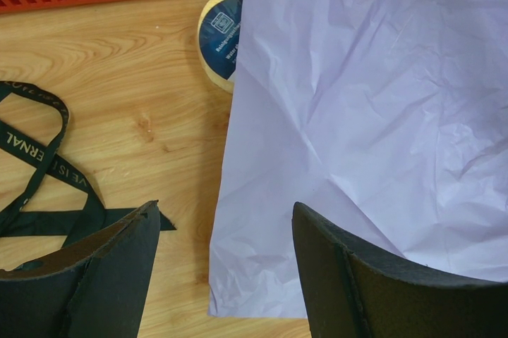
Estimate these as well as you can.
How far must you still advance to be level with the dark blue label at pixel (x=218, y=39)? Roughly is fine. 21 cm
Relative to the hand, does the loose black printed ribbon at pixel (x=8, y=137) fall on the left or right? Left
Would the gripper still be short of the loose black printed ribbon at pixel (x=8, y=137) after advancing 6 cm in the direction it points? Yes
